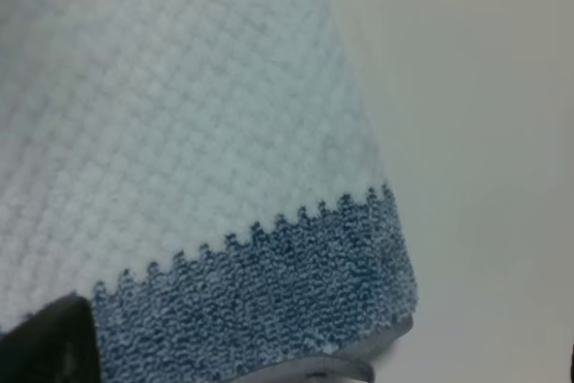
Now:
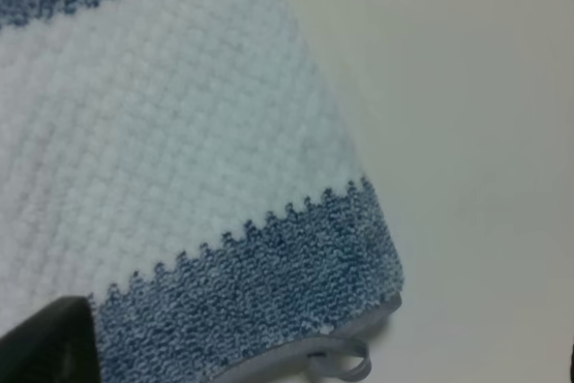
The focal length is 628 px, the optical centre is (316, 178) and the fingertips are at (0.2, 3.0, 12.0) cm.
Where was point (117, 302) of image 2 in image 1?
[102, 303]
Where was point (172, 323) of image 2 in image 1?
[162, 331]
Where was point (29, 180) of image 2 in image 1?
[15, 158]
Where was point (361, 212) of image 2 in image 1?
[379, 223]
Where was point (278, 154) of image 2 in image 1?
[296, 151]
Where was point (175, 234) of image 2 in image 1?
[174, 231]
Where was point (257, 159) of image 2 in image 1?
[271, 155]
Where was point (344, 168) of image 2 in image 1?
[366, 172]
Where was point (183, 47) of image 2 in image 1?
[201, 21]
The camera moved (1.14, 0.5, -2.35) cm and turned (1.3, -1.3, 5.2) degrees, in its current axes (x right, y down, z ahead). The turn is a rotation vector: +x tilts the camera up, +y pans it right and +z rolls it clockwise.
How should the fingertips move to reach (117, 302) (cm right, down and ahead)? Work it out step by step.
Same point in image 1: (102, 303)
Lens distortion: small
Without the rotation = (102, 303) rotated by (-1.3, 1.3, -5.2) degrees = (130, 335)
Disparity in y = 335 - 302 = 33 px
Pixels from centre = 335 - 178 = 157 px
Depth = (focal length * move down - pixels from centre * move ahead) / disparity = (628 * 0.5 - 157 * (-2.35)) / 33 = (314 - (-368.95)) / 33 = 682.95 / 33 = 20.7 cm
Right of the camera = (x - centre x) * depth / focal length = (117 - 316) * 20.7 / 628 = -6.6 cm
Down from the camera = (y - centre y) * depth / focal length = (302 - 178) * 20.7 / 628 = 4.1 cm
Offset = (right, down, depth) - fingertips = (-6.6, 4.1, 20.7) - (0.2, 3.0, 12.0) = (-6.8, 1.1, 8.7) cm
If I closed now, would that point be between the fingertips? no
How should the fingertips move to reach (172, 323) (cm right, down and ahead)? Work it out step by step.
Same point in image 1: (162, 331)
Lens distortion: small
Without the rotation = (162, 331) rotated by (-1.3, 1.3, -5.2) degrees = (191, 358)
Disparity in y = 358 - 323 = 35 px
Pixels from centre = 358 - 178 = 180 px
Depth = (focal length * move down - pixels from centre * move ahead) / disparity = (628 * 0.5 - 180 * (-2.35)) / 35 = (314 - (-423)) / 35 = 737 / 35 = 21.1 cm
Right of the camera = (x - centre x) * depth / focal length = (172 - 316) * 21.1 / 628 = -4.8 cm
Down from the camera = (y - centre y) * depth / focal length = (323 - 178) * 21.1 / 628 = 4.9 cm
Offset = (right, down, depth) - fingertips = (-4.8, 4.9, 21.1) - (0.2, 3.0, 12.0) = (-5.0, 1.9, 9.1) cm
If I closed now, would that point be between the fingertips? no
